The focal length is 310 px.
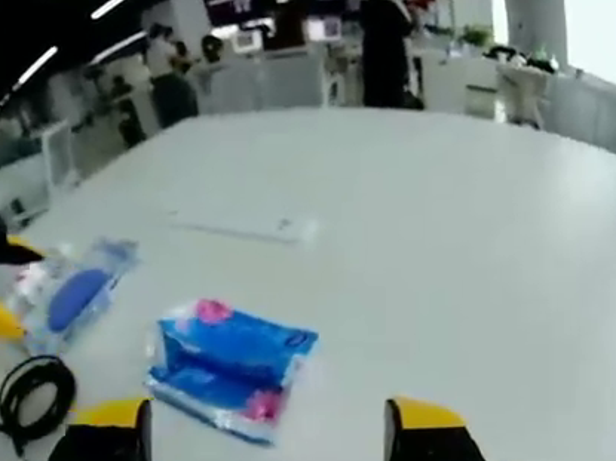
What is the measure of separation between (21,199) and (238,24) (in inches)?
114.68

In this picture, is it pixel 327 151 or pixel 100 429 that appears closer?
pixel 100 429

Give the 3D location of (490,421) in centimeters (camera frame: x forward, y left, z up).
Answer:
(17.6, -14.6, -13.7)

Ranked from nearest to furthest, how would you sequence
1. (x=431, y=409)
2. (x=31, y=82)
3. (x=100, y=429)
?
(x=100, y=429) < (x=431, y=409) < (x=31, y=82)

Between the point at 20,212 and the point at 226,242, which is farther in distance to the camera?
the point at 20,212

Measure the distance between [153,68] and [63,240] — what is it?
11.366 ft

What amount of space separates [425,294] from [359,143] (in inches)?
15.88

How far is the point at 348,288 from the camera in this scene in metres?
0.308

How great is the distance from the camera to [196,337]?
24.1 cm

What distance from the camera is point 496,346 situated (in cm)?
22.9

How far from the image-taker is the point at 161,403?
21.5 cm

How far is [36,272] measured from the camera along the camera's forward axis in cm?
31.9

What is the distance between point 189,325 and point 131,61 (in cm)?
489.3

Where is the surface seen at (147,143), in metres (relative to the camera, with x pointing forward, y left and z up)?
(0.912, 0.514, 0.302)

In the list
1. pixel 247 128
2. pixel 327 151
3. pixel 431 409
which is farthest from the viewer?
pixel 247 128

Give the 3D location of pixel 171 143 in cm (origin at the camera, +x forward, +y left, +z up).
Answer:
(84.7, 39.5, 27.0)

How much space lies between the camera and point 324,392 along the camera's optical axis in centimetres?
22.0

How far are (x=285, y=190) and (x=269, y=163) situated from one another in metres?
0.120

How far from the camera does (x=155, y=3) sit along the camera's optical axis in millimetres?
3127

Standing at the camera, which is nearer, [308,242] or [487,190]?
[308,242]

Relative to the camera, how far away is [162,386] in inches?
8.72

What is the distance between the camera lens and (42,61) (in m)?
2.916

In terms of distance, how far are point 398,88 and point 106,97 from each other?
4081 millimetres
